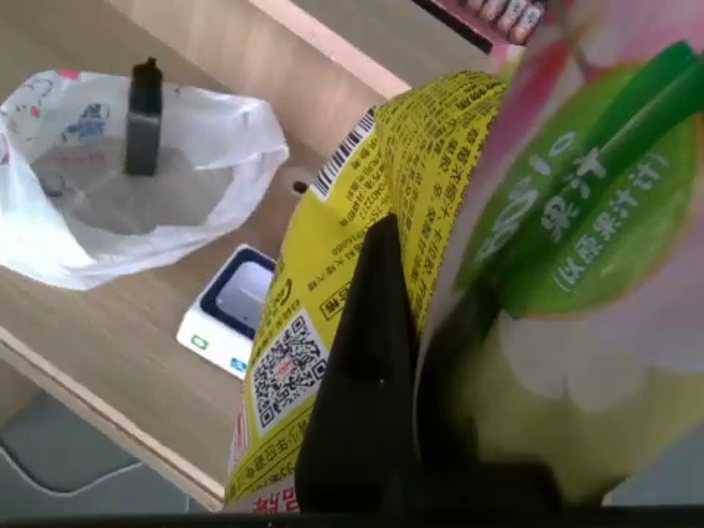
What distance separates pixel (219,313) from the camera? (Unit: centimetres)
50.3
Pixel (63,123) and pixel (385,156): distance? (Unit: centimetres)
55.1
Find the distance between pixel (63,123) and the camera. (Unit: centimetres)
54.6
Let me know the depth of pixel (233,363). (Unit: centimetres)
50.9
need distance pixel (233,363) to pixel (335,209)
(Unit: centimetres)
40.3
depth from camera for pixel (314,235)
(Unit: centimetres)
14.3
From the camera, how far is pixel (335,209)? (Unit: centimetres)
14.3
